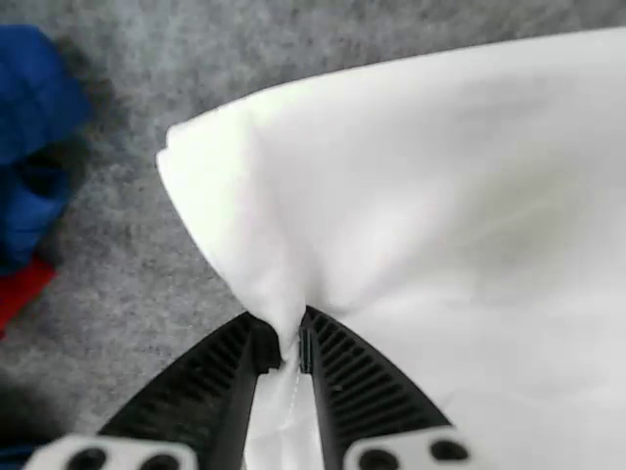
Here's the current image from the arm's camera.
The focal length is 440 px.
### Is the spot at pixel (618, 117) less than 0.3 m away from where the picture was taken?
Yes.

### Is the spot at pixel (63, 214) less than 0.2 m away from where the picture was taken?
Yes.

### Is the spot at pixel (231, 358) less than 0.2 m away from where the picture was taken?
Yes.

### Is the spot at pixel (411, 438) less than 0.04 m away from where the picture was taken?
No.

